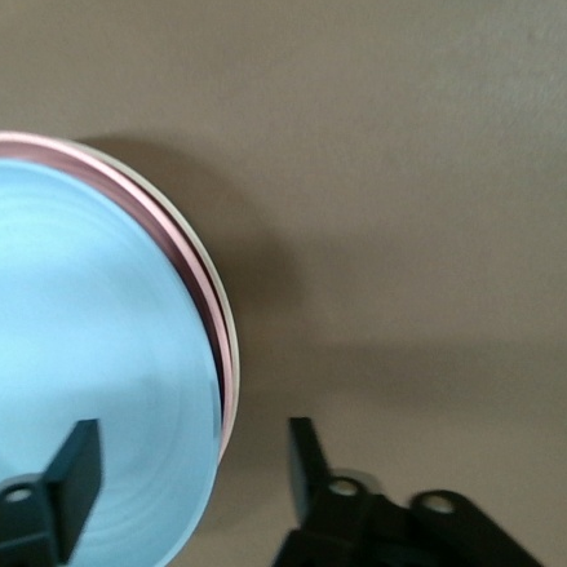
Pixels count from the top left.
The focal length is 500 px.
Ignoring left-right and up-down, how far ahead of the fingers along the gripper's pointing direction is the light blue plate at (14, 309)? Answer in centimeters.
Approximately 7.1 centimeters
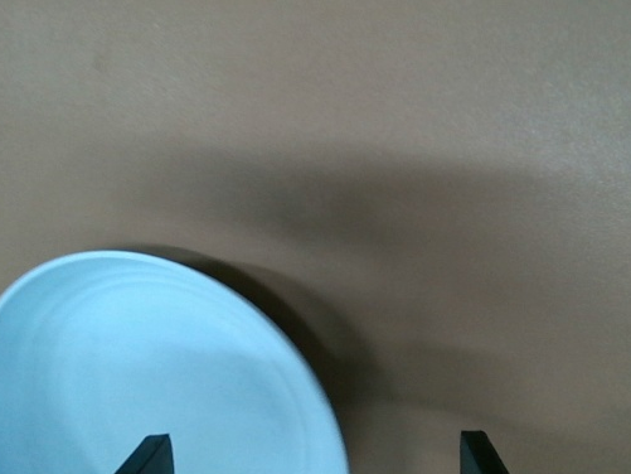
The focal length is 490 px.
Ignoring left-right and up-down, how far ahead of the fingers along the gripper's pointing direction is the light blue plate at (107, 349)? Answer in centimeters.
Approximately 8.9 centimeters
